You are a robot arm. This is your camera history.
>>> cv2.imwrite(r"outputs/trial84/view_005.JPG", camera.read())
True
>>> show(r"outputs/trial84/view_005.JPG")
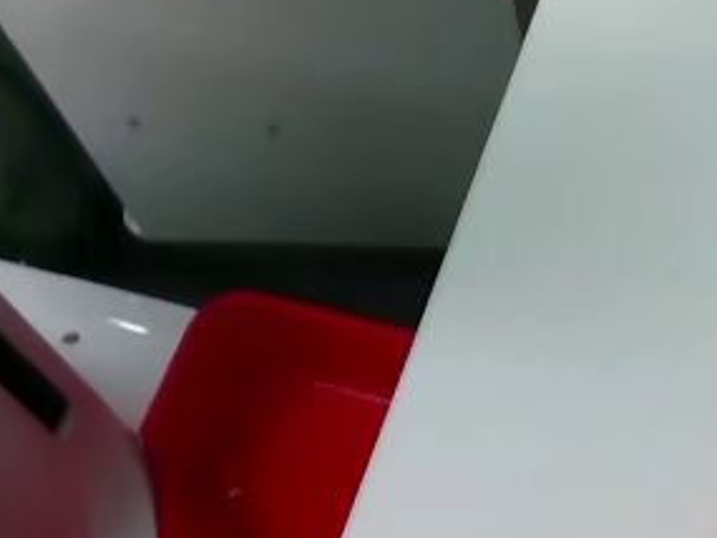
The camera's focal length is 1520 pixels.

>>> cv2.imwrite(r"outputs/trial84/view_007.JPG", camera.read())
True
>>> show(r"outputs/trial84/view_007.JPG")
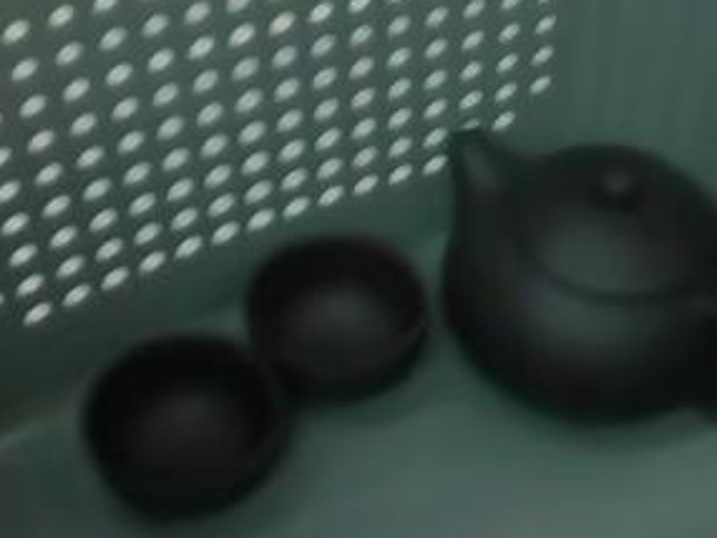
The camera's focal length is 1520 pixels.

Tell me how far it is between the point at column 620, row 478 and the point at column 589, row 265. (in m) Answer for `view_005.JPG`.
Around 0.043 m.
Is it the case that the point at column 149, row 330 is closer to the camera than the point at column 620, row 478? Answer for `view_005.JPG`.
No
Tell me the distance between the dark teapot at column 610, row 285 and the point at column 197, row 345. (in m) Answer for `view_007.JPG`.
Estimated: 0.107 m.
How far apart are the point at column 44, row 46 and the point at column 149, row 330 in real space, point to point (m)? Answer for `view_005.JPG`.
Somewhere around 0.198 m.
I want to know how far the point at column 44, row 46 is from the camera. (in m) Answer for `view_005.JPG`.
That's 0.975 m.
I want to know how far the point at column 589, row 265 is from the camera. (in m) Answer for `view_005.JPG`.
It's 0.291 m away.
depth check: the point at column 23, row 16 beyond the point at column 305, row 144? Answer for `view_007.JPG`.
No
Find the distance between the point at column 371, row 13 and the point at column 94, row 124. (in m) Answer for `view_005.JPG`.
0.274 m or so.
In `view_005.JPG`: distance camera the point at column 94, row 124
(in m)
It's 1.057 m away.
